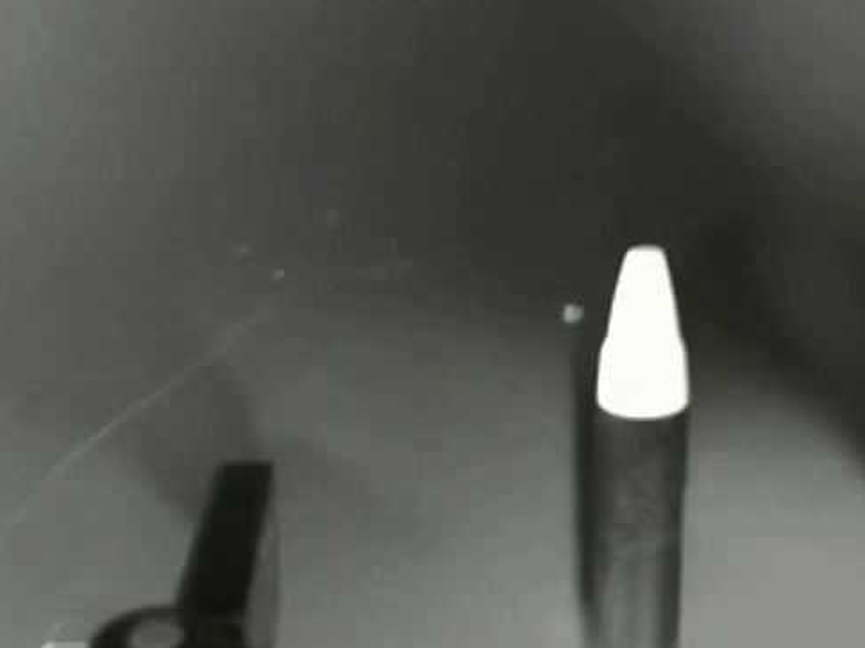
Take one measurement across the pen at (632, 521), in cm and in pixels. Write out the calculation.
Actual span ≈ 1.2 cm
Edges: (589, 520), (682, 523)
Apparent span = sqrt((682 - 589)^2 + (523 - 520)^2) = 93 px
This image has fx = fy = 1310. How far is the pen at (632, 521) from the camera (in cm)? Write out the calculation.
Distance = focal length * actual span / apparent span = 1310 * 1.2 / 93 = 16.9 cm
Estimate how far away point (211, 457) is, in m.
0.167
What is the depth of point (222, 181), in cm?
15.4
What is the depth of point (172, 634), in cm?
11.6
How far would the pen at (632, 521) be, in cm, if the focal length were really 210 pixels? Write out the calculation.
Distance = focal length * actual span / apparent span = 210 * 1.2 / 93 = 2.7 cm
